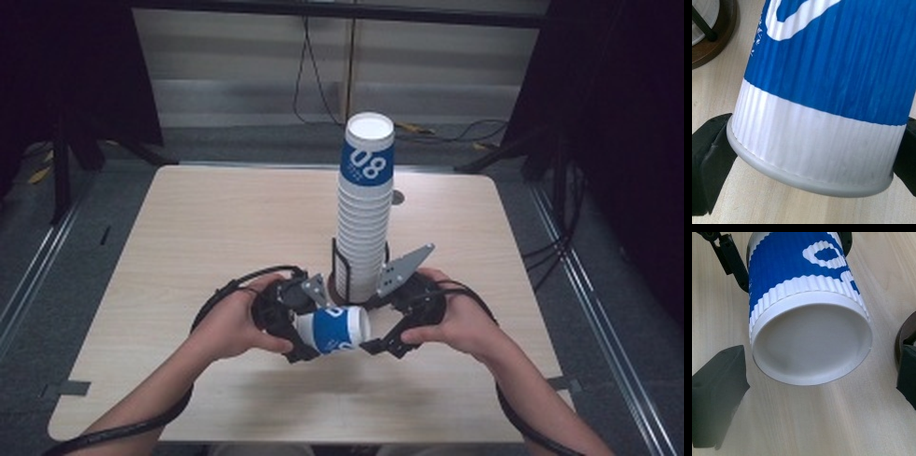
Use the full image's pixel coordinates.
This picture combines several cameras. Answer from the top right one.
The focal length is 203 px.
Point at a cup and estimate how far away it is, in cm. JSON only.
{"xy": [816, 93], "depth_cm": 5.5}
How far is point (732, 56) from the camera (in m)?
0.176
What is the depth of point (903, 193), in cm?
16.2
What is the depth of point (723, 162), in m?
0.083
